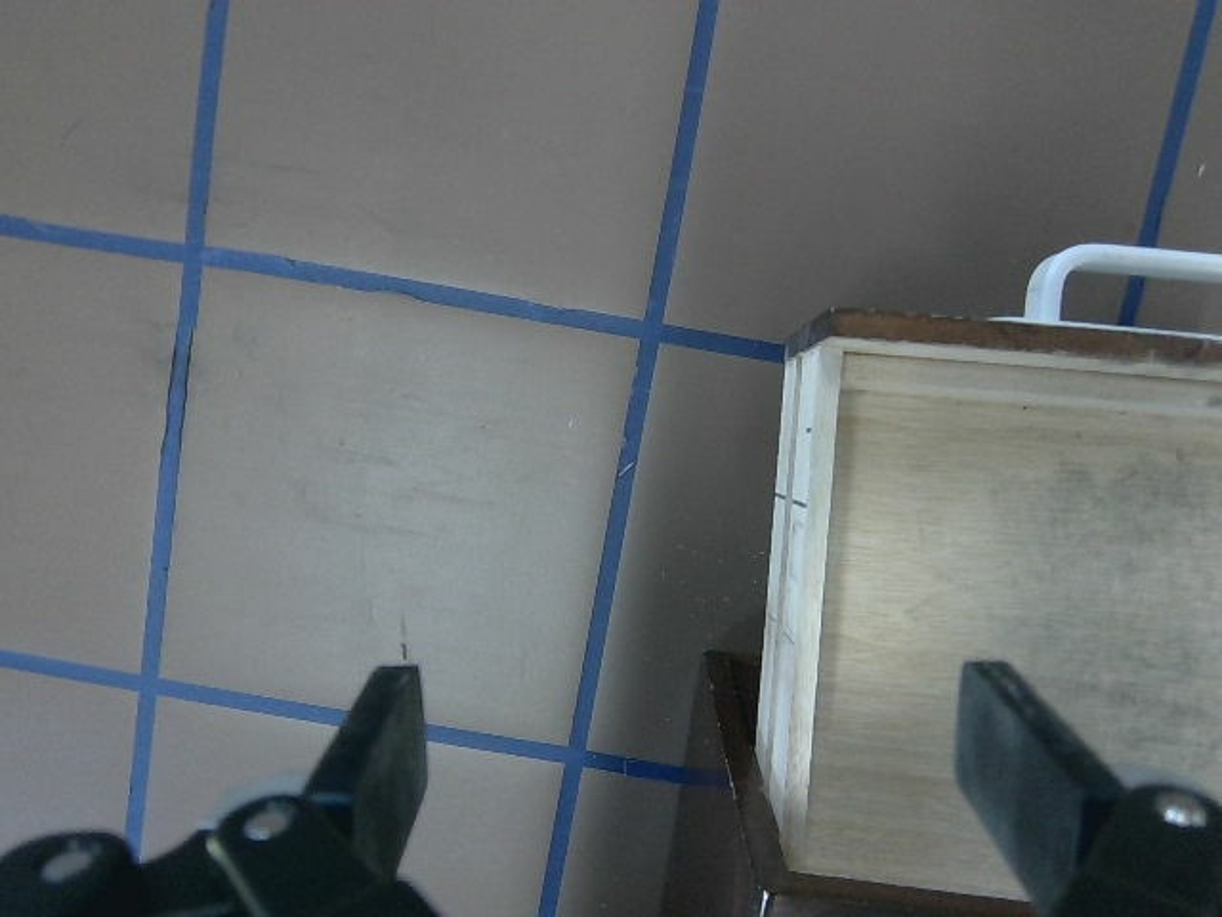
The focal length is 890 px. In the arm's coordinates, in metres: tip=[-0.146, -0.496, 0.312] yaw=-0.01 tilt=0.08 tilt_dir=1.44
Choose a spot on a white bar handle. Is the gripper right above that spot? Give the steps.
White bar handle: pixel (1100, 258)
Going straight down, the gripper lands at: (657, 453)
Error right in the image ≈ 0.180 m
Error up in the image ≈ 0.089 m
Image right, in the arm's axes = (cos(yaw), sin(yaw)) = (cos(-0.01), sin(-0.01)) = (1.000, -0.010)
Image up, in the arm's axes = (-sin(yaw), cos(yaw)) = (0.010, 1.000)
Move = error right * image right + error up * image up = 0.180 * (1.000, -0.010) + 0.089 * (0.010, 1.000) = (0.181, 0.087) m
New position = tip + move = (-0.146, -0.496) + (0.181, 0.087) = (0.035, -0.409) m
Distance to move = sqrt(0.181^2 + 0.087^2) = 0.201 m
Lined up (within 0.02 m)? 0.201 >= 0.02, so no
